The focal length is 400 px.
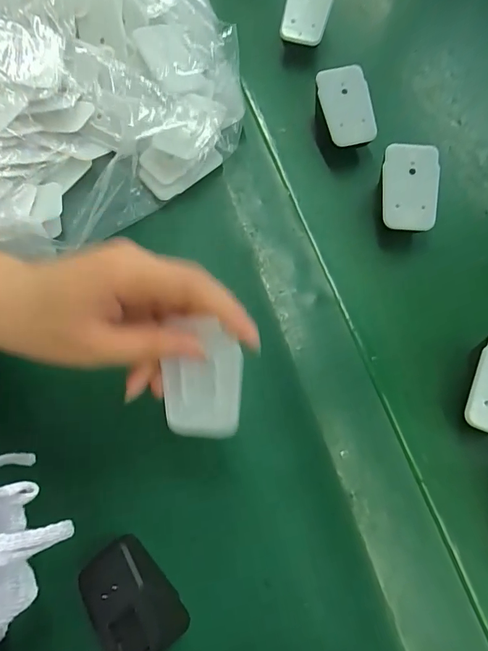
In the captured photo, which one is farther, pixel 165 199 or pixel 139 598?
pixel 165 199

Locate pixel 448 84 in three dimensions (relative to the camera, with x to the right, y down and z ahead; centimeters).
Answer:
(19.8, -23.2, 38.8)

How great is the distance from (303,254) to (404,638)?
264 millimetres

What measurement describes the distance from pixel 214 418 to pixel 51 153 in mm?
260

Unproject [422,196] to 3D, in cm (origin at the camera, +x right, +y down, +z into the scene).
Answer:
(14.0, -10.1, 31.4)

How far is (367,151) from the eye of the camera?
35.4 centimetres

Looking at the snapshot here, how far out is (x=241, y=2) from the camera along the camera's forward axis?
45.9cm

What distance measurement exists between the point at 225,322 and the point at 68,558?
19.3cm

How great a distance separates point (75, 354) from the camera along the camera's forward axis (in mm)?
198

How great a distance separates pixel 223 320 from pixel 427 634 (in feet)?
0.752

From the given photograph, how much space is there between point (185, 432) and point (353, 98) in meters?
0.299

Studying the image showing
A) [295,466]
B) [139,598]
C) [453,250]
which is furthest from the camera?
[453,250]

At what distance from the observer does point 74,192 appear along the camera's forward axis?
34.2 cm

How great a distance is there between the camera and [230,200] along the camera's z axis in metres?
0.345

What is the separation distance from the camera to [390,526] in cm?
26.4

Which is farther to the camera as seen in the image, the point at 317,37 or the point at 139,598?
the point at 317,37

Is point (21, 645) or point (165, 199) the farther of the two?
point (165, 199)

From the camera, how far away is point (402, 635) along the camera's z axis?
242mm

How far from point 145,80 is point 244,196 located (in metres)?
0.112

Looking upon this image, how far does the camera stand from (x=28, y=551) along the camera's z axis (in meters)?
0.161

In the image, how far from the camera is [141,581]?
0.796 ft

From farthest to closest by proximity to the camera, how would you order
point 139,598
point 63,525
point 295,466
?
point 295,466, point 139,598, point 63,525

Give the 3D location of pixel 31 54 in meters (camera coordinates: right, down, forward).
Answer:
(-0.167, -0.214, 0.317)
